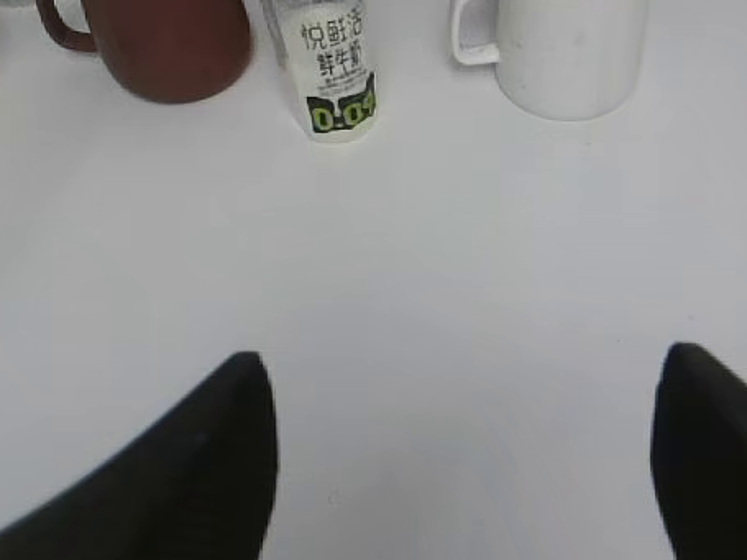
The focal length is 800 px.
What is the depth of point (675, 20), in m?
0.529
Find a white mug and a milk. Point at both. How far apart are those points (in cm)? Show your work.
White mug: pixel (572, 22), depth ≈ 43.0 cm
Milk: pixel (322, 25), depth ≈ 40.4 cm
Offset across the image ≈ 12.8 cm
Depth offset = 43.0 - 40.4 = 2.6 cm
Total distance = sqrt(offset across the image^2 + depth offset^2) = sqrt(12.8^2 + 2.6^2) = 13.1 cm
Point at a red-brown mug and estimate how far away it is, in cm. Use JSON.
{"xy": [160, 12], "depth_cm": 43.9}
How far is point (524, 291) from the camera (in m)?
0.404
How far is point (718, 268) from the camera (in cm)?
41.1
